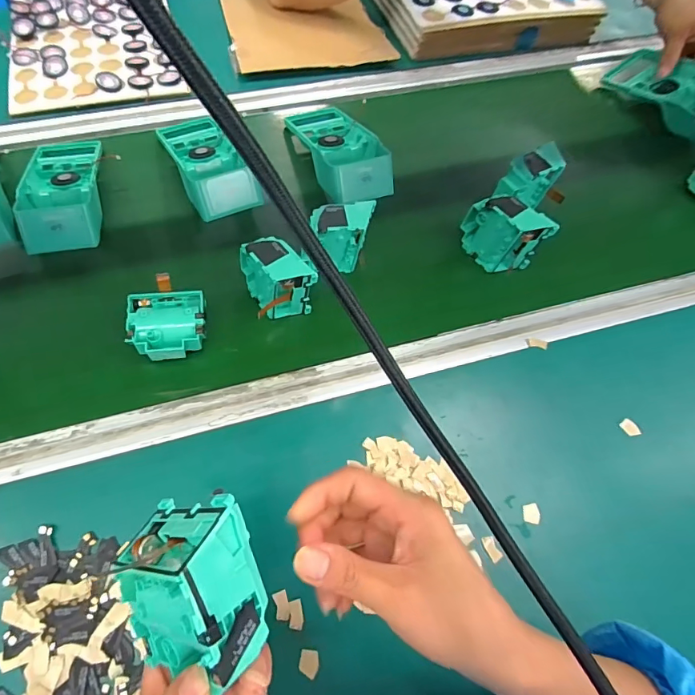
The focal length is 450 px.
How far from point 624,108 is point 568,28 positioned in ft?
0.559

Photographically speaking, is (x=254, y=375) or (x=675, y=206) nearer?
(x=254, y=375)

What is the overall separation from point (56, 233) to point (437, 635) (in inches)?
19.25

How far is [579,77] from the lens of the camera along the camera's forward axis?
79.8 centimetres

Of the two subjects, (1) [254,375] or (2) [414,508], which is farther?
(1) [254,375]

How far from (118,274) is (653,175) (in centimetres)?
78.4

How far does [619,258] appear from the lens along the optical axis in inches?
31.73

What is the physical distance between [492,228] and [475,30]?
40.5cm

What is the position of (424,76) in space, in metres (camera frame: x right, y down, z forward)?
(0.108, -0.414, 0.715)

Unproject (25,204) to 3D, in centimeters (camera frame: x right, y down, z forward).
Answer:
(-36.8, -16.2, 45.3)

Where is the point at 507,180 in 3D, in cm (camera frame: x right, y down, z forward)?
(17.6, -19.3, 55.5)

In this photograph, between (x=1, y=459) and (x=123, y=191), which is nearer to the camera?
(x=1, y=459)

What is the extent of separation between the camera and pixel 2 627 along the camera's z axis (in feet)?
0.991

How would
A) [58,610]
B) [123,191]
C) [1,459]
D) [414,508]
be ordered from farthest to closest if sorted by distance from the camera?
[123,191], [1,459], [58,610], [414,508]

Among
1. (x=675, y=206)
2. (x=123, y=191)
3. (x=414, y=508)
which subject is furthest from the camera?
(x=675, y=206)

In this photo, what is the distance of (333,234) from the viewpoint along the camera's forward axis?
1.510 ft

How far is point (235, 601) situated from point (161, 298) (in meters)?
0.315

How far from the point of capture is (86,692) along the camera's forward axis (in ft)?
0.981

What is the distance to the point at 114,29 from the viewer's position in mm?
639

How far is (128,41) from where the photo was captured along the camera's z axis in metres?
0.636

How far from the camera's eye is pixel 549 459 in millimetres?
889

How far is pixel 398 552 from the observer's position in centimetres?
23.0

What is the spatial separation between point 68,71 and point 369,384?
61.7 cm
